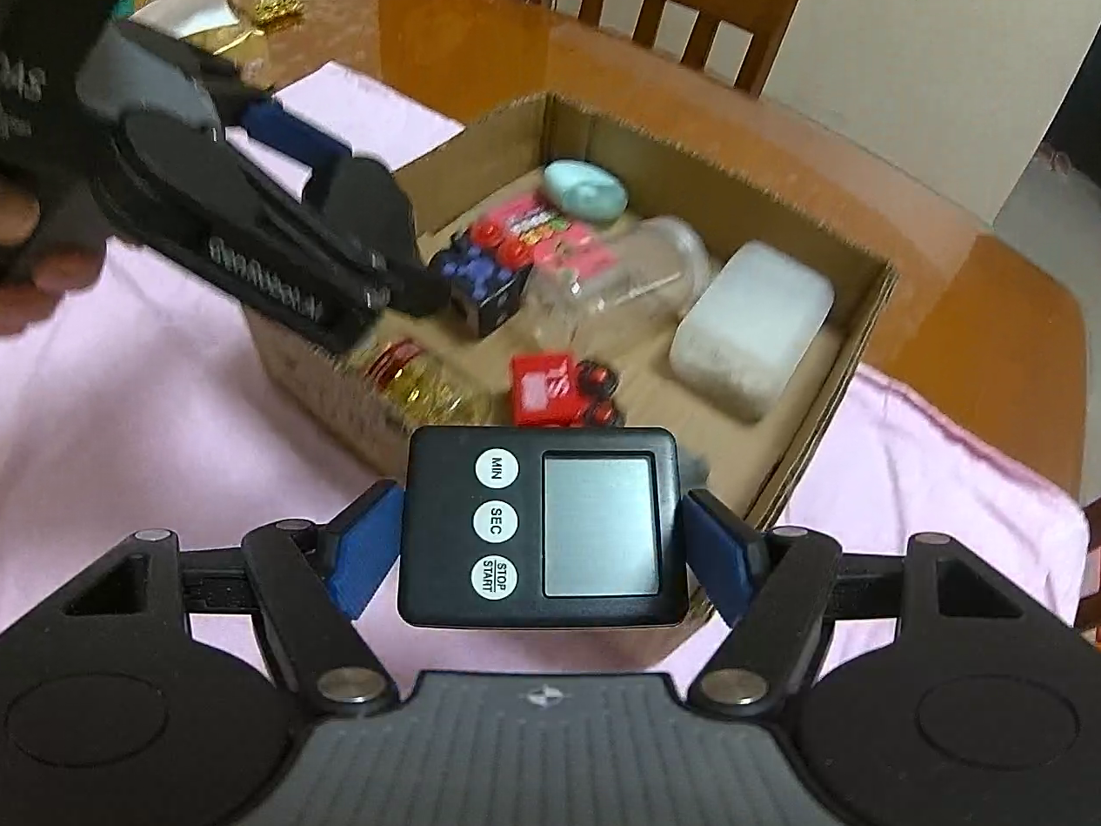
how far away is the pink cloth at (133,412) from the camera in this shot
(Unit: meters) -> 0.306 m
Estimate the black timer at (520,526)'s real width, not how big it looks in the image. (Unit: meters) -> 0.059 m
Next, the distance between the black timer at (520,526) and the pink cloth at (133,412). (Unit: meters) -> 0.283 m
